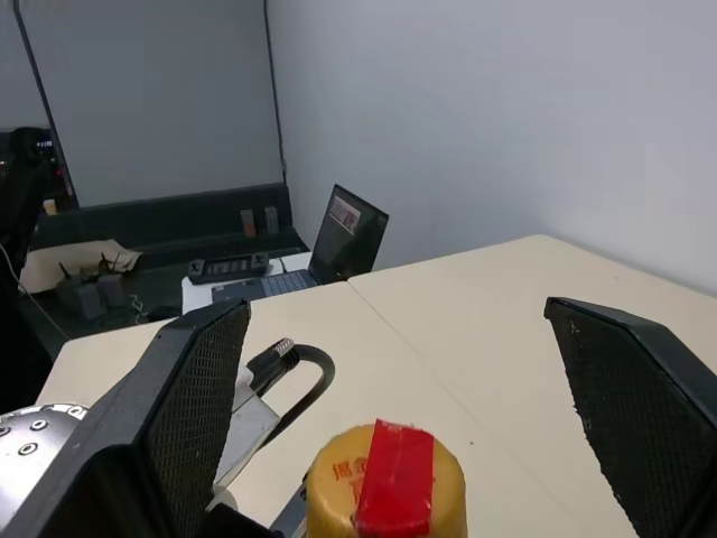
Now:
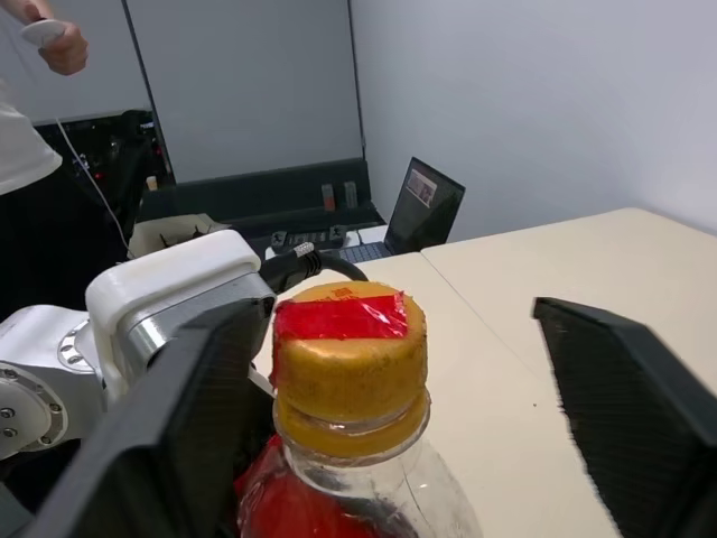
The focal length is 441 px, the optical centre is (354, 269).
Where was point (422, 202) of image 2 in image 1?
[346, 229]
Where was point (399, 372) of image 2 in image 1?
moved
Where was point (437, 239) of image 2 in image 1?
[361, 265]
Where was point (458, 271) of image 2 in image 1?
[386, 301]
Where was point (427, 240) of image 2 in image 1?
[350, 265]
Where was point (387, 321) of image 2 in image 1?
moved
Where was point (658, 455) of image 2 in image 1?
on the gripper
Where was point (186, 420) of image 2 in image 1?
on the gripper
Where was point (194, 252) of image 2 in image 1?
moved
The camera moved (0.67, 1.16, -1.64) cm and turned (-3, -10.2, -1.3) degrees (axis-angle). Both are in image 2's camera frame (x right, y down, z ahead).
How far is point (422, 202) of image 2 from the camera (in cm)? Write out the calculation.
Same point in image 1: (346, 229)
Lens distortion: small
Without the rotation = (346, 229) rotated by (3, 10.2, 1.3) degrees = (427, 206)
Shift in x = 427 − 422 = 5 px, too small to triangulate
Depth by eye ≈ 94.6 cm
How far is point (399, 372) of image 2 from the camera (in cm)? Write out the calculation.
Same point in image 1: it moved, so can't triangulate
Depth by eye ≈ 8.0 cm
